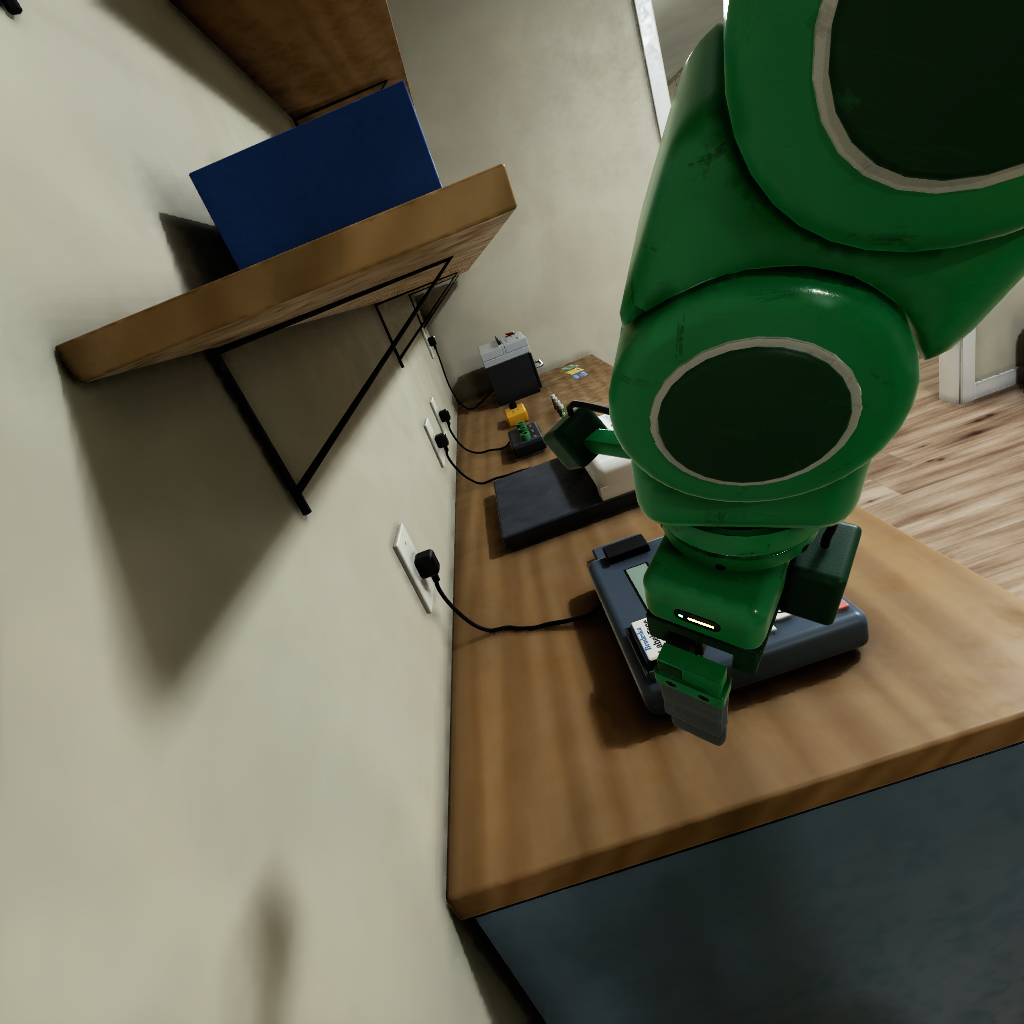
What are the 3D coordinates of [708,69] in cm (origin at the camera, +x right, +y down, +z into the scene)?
(4.2, -9.4, 11.2)

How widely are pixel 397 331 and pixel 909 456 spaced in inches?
88.73

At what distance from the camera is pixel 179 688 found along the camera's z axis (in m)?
0.264

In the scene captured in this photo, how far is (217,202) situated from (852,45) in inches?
18.66

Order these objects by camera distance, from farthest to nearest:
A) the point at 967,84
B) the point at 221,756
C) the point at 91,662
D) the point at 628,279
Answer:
the point at 221,756
the point at 91,662
the point at 628,279
the point at 967,84

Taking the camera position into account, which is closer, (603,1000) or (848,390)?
(848,390)

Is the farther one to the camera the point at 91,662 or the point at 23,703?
the point at 91,662

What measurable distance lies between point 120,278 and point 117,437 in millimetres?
125

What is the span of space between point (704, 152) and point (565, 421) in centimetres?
16.3

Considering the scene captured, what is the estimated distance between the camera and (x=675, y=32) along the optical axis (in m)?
4.155

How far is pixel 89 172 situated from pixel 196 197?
0.160 meters

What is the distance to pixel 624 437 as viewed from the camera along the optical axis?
0.152 meters

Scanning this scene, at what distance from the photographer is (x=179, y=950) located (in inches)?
8.51

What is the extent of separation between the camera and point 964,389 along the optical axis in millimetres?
2506

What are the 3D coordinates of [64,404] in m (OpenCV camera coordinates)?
(-0.218, -0.052, 0.258)

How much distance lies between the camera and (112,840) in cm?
20.6

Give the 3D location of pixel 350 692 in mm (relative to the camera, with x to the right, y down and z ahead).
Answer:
(-133, 149, 436)

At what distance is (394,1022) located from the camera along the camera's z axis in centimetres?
33.7

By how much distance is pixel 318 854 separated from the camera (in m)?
0.323

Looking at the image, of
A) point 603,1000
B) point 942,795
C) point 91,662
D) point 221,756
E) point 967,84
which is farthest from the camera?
point 603,1000

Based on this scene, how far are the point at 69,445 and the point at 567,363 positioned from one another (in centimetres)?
215.5

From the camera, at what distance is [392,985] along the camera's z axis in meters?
0.348

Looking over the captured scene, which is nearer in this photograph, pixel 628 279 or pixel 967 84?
pixel 967 84
